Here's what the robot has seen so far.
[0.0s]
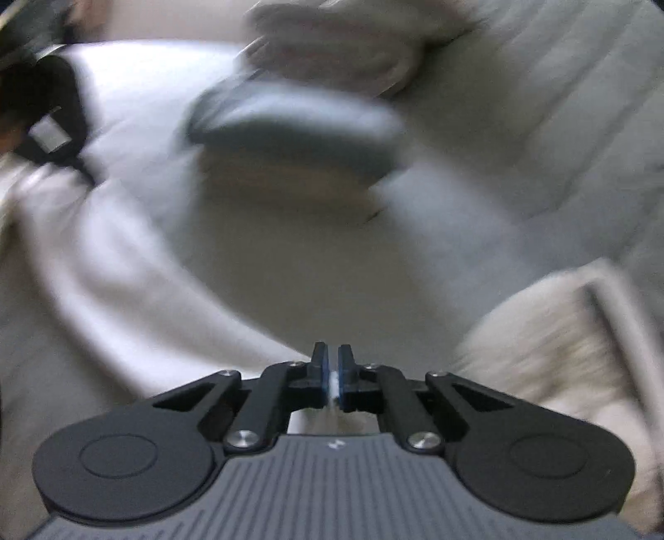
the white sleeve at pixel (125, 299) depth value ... 15 cm
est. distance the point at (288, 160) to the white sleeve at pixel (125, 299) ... 18 cm
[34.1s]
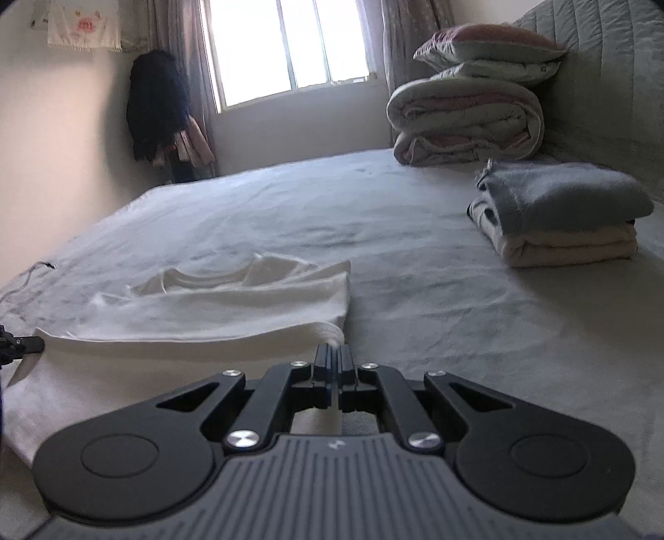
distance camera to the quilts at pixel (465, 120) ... 74 cm
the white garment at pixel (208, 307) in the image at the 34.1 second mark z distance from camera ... 28 cm
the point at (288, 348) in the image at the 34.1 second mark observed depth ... 19 cm
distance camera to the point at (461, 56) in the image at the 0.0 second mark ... 64 cm
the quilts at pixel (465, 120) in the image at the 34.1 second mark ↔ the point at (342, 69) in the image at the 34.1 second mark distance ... 180 cm
